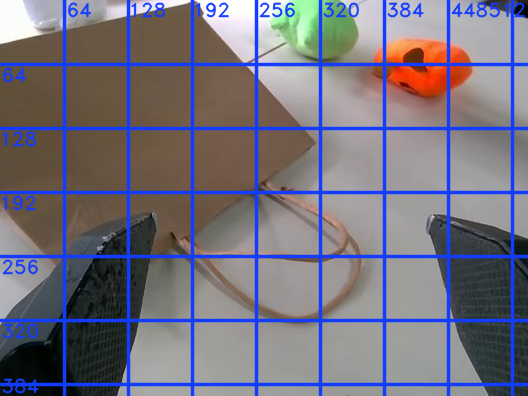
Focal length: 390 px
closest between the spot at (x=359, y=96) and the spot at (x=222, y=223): The spot at (x=222, y=223).
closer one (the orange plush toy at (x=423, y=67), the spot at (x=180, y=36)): The spot at (x=180, y=36).
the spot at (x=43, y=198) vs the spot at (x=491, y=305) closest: The spot at (x=491, y=305).
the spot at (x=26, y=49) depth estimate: 22.1 cm.
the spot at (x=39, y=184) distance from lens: 20.5 cm.
